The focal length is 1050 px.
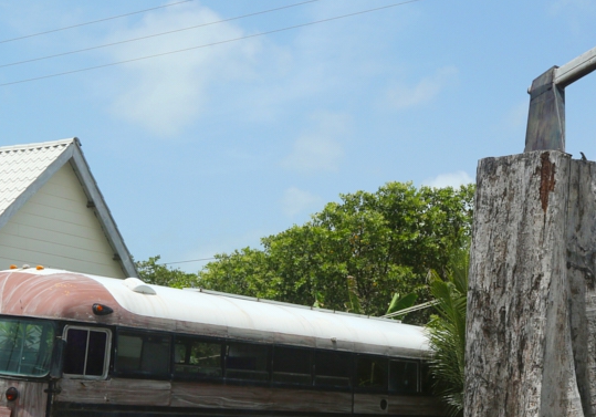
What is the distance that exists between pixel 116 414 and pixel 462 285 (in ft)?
20.2

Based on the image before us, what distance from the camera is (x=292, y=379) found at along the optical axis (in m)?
13.8

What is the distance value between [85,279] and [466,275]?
6.17 m

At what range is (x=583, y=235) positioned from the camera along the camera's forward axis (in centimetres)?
1100

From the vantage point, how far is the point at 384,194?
2879 cm

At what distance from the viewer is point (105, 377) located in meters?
11.4

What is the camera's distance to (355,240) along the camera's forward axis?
28560 millimetres

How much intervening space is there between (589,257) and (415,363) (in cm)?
551

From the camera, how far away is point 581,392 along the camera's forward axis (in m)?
10.8

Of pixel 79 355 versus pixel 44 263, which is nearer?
pixel 79 355

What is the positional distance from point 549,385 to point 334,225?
19.2 metres

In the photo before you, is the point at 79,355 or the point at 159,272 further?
the point at 159,272

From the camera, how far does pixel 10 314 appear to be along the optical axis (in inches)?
446

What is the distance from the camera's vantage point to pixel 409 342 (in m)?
16.2

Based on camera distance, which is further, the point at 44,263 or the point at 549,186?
the point at 44,263

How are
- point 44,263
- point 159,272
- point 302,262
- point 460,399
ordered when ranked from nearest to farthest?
point 460,399, point 44,263, point 302,262, point 159,272

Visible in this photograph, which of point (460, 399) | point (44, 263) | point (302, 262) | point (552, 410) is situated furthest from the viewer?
point (302, 262)

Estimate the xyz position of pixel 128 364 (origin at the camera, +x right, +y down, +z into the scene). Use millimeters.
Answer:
(-1867, 1723, 11645)

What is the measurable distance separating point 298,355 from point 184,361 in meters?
2.09

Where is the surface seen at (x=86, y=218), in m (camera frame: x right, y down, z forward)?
(-4.16, 0.20, 20.96)

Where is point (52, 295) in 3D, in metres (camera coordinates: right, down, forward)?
(-2.62, 0.94, 11.34)

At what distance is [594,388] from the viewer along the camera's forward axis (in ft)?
35.2

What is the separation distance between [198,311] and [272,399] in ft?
5.37
